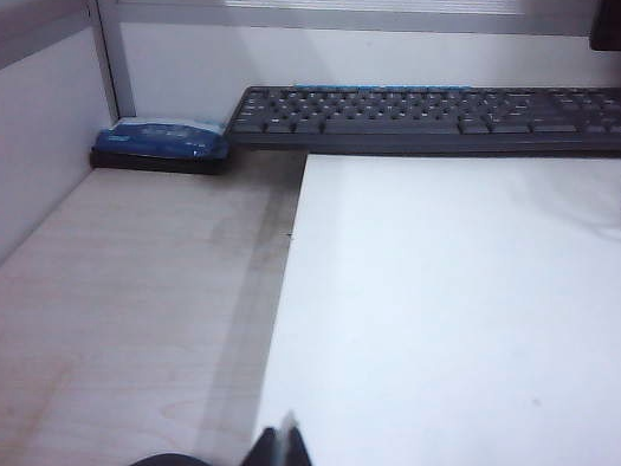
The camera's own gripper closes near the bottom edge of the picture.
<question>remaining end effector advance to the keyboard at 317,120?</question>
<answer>around 38.3 centimetres</answer>
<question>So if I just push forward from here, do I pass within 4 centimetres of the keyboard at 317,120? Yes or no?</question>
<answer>no</answer>
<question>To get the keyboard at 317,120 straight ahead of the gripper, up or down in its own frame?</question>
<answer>down</answer>
